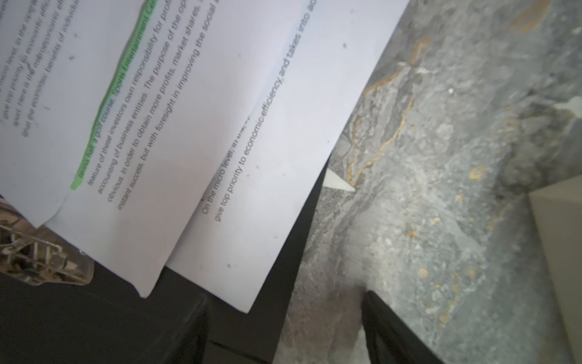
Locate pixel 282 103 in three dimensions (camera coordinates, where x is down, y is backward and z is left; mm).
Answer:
(-32, -84, 1)

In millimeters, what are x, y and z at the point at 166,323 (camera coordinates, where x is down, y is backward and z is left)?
(67, -107, 62)

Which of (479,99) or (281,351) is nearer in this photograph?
(479,99)

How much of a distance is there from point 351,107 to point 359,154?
0.060 feet

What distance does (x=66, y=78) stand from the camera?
9.4 centimetres

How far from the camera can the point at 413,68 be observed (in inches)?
3.17

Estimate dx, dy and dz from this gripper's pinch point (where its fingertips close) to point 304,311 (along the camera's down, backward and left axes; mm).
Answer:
(6, -6, -11)

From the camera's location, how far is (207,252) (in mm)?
98

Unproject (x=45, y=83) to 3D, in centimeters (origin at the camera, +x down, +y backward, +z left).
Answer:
(-4.6, -9.5, 11.1)

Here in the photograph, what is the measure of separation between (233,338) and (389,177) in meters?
0.105

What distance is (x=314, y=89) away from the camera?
0.270 feet

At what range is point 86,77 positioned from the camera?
0.303 ft

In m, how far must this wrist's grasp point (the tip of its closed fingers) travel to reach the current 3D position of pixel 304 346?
0.028

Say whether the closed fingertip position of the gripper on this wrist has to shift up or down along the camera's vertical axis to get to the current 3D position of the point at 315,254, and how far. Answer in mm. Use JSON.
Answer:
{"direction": "up", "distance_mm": 22}

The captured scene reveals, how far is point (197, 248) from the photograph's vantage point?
9.8 centimetres

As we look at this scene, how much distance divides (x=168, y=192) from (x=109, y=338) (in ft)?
0.296

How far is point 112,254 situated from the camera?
103 millimetres

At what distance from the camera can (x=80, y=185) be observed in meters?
0.100

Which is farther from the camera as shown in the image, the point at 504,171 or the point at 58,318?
the point at 58,318

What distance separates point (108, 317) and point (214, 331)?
6.1cm

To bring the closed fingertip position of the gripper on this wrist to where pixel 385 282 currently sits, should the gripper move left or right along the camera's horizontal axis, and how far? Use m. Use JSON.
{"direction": "right", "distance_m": 0.047}

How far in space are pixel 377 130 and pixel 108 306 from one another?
16.0 centimetres

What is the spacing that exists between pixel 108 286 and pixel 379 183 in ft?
0.477

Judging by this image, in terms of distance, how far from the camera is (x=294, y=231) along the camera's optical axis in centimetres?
9.3

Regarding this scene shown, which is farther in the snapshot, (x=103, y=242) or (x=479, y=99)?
(x=103, y=242)
